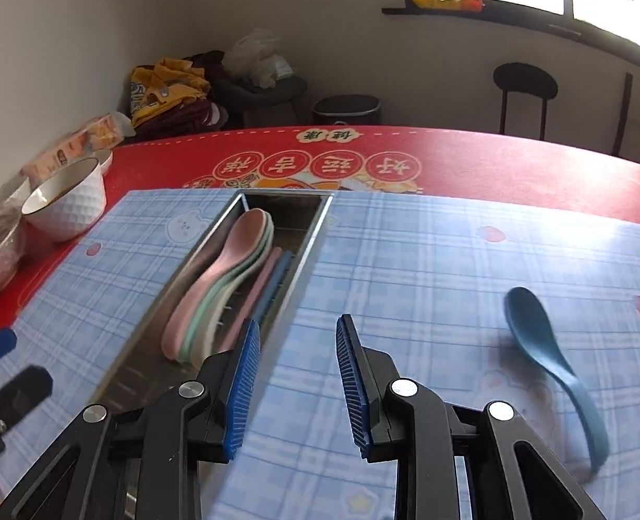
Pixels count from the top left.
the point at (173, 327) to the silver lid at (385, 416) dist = no silver lid in view
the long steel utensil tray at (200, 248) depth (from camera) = 24.6 cm
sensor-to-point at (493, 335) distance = 20.3 cm
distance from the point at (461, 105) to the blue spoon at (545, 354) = 111.3 cm
